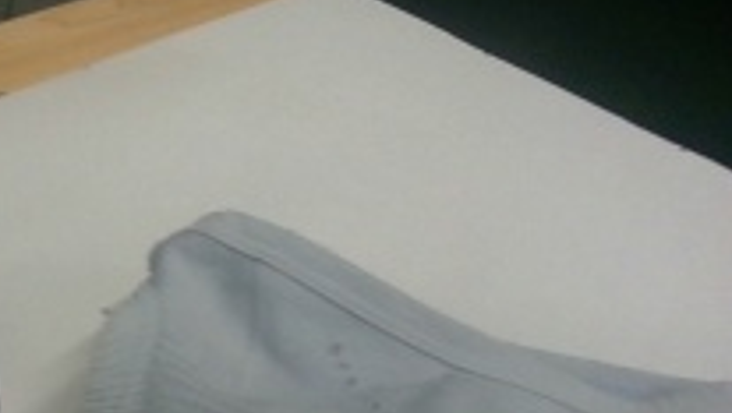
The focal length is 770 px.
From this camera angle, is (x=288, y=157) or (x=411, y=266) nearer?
(x=411, y=266)

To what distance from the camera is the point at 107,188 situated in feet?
1.051

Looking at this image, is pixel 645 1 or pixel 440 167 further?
pixel 645 1

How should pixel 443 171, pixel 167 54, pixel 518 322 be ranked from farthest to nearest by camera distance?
pixel 167 54, pixel 443 171, pixel 518 322

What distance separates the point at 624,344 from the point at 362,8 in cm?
28.3

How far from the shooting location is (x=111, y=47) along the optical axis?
17.61 inches

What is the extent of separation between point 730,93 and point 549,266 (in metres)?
0.273

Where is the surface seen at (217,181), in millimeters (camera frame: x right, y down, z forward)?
(-66, -11, 338)

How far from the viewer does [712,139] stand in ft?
1.777

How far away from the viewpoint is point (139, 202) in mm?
317

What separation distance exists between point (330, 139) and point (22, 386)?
0.192 meters

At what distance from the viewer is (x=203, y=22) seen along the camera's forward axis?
48.7 centimetres

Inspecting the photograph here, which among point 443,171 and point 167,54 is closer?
point 443,171

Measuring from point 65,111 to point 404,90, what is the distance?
0.179 meters

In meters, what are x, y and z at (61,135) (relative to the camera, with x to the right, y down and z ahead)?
(-0.140, -0.032, 0.343)

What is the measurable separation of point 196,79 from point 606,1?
356 millimetres

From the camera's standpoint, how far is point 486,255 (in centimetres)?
33.2

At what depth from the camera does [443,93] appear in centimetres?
43.4

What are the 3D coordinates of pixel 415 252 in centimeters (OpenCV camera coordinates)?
(2.0, 2.0, 32.5)

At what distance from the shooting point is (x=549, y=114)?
0.435 m

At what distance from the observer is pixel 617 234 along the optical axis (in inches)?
14.20

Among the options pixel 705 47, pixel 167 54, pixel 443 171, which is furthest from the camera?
pixel 705 47

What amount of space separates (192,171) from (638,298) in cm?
19.9
